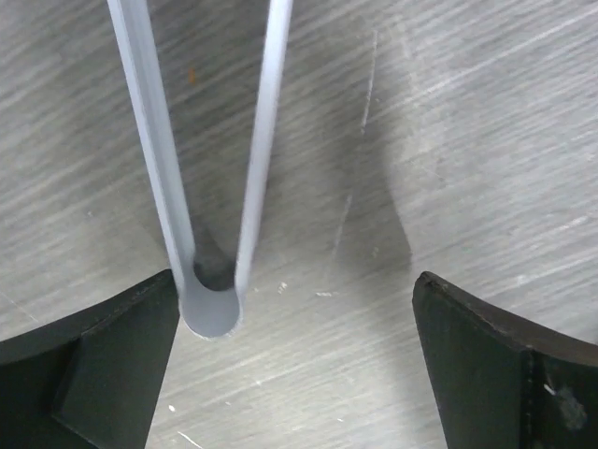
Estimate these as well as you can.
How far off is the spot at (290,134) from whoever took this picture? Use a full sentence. Looking through the camera, the spot at (290,134) is about 5.2 in away.
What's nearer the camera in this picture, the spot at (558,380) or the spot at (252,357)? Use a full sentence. In the comparison between the spot at (558,380) and the spot at (252,357), the closer to the camera is the spot at (558,380).
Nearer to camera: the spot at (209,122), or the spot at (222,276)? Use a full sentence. Of the spot at (209,122) and the spot at (222,276), nearest the camera position is the spot at (209,122).
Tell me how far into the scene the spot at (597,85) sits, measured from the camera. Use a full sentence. The distance from the camera to the spot at (597,85) is 5.0 in.
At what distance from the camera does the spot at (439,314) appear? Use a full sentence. The camera is separated from the spot at (439,314) by 4.7 in.
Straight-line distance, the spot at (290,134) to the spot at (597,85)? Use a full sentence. A straight line from the spot at (290,134) to the spot at (597,85) would be 3.9 in long.
